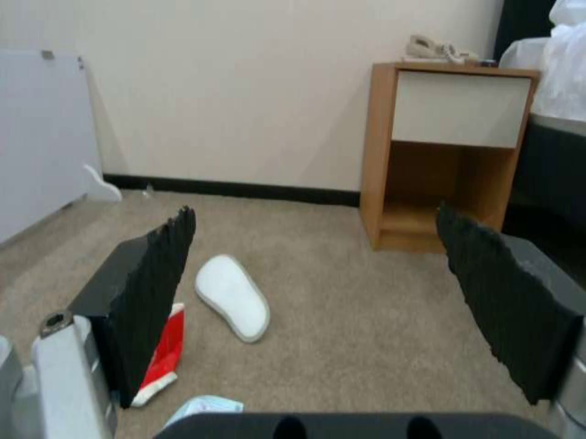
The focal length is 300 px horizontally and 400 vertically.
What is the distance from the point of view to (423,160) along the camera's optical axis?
3.840 feet

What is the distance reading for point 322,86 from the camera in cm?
114.2

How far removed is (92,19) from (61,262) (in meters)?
0.721

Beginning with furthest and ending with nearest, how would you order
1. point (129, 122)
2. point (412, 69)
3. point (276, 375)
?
1. point (129, 122)
2. point (412, 69)
3. point (276, 375)

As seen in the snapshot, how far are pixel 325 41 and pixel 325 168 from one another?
0.363 meters

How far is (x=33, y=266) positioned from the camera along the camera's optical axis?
0.818m

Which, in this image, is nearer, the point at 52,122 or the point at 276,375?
the point at 276,375

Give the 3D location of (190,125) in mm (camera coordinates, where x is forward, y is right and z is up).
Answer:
(1216, -416, 294)

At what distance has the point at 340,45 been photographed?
1094 millimetres

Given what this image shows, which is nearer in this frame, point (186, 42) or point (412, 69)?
point (412, 69)

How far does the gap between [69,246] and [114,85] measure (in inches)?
21.42

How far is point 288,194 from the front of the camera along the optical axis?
1273mm

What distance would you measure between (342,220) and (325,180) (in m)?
0.171

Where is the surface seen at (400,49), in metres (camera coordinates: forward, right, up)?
(1.086, 0.394, 0.472)

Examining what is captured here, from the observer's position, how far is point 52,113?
1.021 meters

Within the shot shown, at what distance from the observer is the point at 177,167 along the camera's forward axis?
1.273m

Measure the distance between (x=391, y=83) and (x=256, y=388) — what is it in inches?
27.33

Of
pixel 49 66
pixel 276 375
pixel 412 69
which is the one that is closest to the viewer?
pixel 276 375

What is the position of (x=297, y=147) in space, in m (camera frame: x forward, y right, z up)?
(1.219, 0.020, 0.226)

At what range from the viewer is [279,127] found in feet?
3.936

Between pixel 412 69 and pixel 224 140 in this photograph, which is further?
pixel 224 140

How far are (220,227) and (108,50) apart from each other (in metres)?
0.694

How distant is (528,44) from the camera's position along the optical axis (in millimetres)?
884
